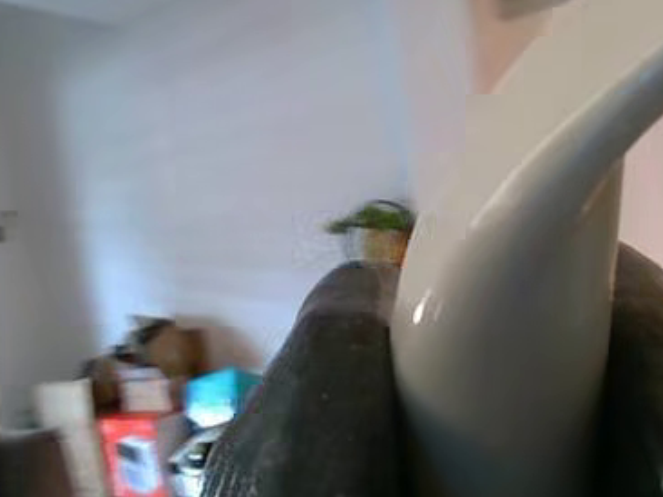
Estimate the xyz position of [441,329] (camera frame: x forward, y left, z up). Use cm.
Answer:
(6.3, -1.0, -0.7)

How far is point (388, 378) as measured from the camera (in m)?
0.069

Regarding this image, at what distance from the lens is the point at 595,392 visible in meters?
0.063

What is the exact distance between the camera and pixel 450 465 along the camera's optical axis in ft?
0.221

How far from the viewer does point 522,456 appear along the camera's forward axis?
65 millimetres

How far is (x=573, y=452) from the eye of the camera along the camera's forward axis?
0.065 metres

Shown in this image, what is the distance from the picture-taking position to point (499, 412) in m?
0.064

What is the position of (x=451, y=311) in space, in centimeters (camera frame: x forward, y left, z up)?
(6.2, -1.0, -0.5)

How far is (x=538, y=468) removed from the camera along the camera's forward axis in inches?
2.58

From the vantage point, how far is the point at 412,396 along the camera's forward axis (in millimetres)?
68

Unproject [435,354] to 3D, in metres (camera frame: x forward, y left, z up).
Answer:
(0.065, -0.009, -0.009)

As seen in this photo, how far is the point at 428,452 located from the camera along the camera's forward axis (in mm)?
68
